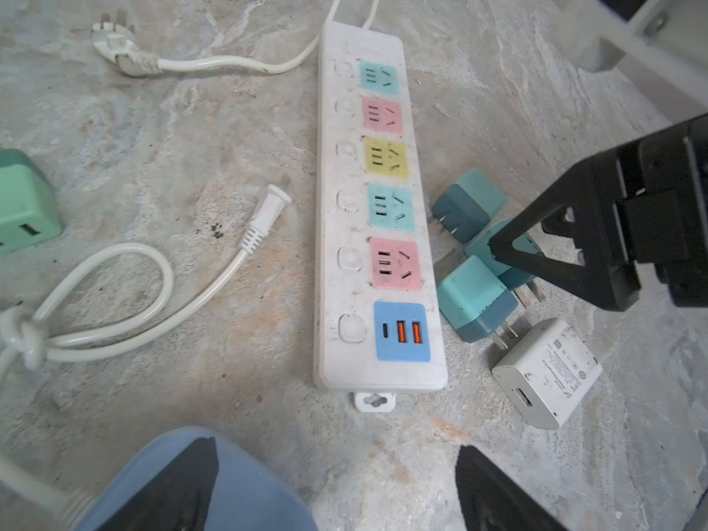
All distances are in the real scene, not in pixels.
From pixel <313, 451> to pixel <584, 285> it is 17 centimetres.
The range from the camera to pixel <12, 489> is 13 centimetres.
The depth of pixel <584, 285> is 16 centimetres.
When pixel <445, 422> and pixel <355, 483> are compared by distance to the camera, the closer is pixel <355, 483>.
